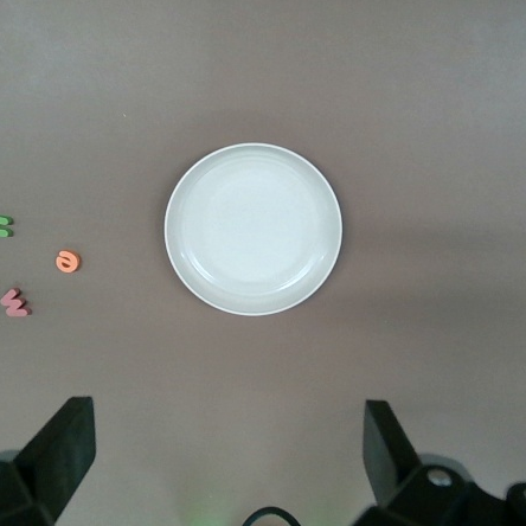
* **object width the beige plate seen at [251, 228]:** 0.198 meters
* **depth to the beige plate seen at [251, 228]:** 0.534 meters
